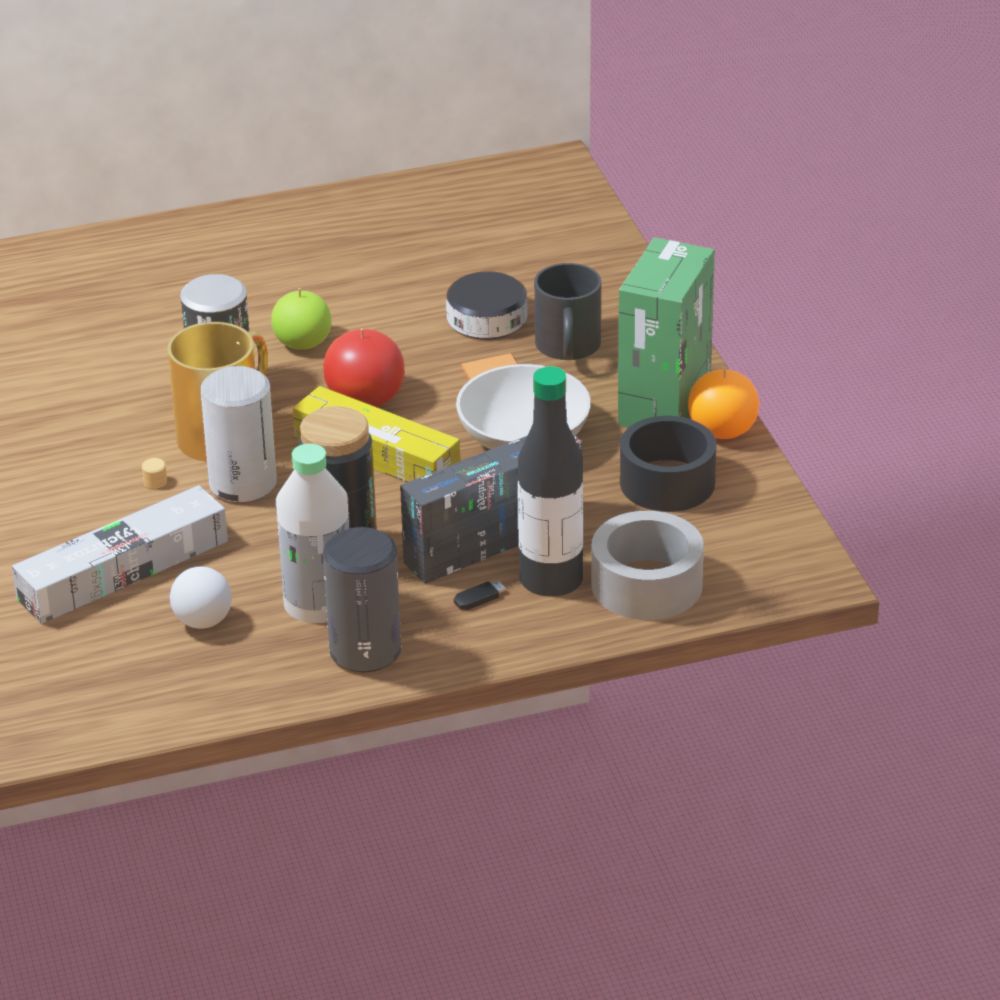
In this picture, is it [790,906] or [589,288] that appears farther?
[790,906]

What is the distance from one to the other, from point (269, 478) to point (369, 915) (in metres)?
0.923

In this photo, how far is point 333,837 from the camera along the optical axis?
3906 mm

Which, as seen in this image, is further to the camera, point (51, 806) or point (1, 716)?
point (51, 806)

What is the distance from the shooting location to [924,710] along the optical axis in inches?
160.63

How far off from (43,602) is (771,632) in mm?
675

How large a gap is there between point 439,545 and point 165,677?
0.288 meters

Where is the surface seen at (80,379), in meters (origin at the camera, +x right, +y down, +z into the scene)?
(-0.433, -0.124, 3.217)

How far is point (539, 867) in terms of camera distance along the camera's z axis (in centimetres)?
385.7

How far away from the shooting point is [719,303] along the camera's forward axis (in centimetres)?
485.6

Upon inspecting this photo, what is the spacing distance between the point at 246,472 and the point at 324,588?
20.1 centimetres

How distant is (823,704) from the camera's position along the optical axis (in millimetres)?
4093

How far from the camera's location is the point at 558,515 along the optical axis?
286.2cm

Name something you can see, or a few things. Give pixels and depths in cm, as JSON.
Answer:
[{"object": "plug", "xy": [478, 595], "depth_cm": 291.0}, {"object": "ball", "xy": [200, 597], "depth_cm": 285.3}]

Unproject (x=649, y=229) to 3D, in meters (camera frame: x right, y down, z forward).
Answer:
(0.241, -0.437, 5.032)

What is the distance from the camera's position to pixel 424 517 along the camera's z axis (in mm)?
2891

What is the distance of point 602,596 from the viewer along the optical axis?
9.518 ft

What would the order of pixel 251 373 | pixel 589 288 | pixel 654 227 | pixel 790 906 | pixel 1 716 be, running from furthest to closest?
pixel 654 227 > pixel 790 906 > pixel 589 288 > pixel 251 373 > pixel 1 716
